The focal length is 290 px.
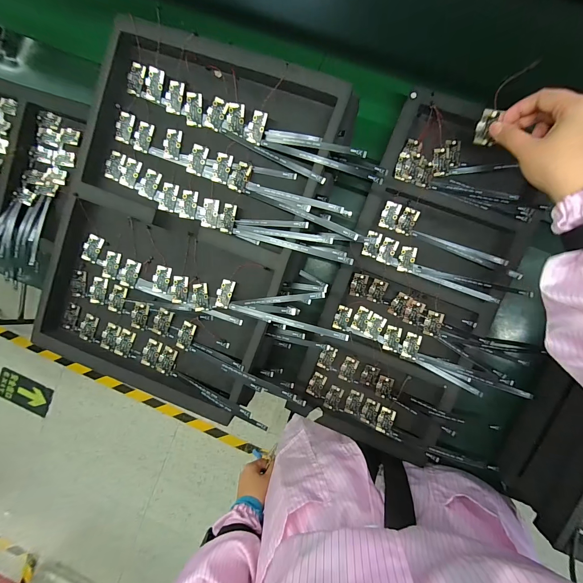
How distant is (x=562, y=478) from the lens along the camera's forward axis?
0.351 m

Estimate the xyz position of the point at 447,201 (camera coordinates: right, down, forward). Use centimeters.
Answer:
(21.9, -12.6, 40.8)

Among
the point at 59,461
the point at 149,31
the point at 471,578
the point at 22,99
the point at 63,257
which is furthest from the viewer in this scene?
the point at 59,461

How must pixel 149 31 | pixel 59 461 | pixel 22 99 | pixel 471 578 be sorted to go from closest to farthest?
pixel 471 578 < pixel 149 31 < pixel 22 99 < pixel 59 461

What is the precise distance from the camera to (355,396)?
0.451m

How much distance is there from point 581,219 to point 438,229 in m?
0.175

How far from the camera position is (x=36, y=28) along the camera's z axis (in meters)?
0.522

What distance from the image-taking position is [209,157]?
383 millimetres

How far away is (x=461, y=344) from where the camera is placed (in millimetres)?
407

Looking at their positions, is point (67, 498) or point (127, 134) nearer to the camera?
point (127, 134)

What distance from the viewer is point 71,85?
0.541 metres

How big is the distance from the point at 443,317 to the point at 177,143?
43.0 centimetres

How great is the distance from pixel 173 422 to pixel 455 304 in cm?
129.6

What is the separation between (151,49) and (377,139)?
0.317 m

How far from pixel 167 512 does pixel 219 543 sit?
4.026 ft

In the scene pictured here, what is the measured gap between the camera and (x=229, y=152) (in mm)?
376

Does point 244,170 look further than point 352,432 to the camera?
No

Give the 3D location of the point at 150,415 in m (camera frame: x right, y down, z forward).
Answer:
(-0.628, 0.553, 1.326)

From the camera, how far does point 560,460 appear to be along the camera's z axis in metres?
0.360

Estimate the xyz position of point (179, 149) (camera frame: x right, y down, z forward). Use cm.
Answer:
(-14.8, -18.7, 39.0)

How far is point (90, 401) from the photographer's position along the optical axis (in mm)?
1368

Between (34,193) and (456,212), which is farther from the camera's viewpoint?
(34,193)

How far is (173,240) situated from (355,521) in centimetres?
39.7
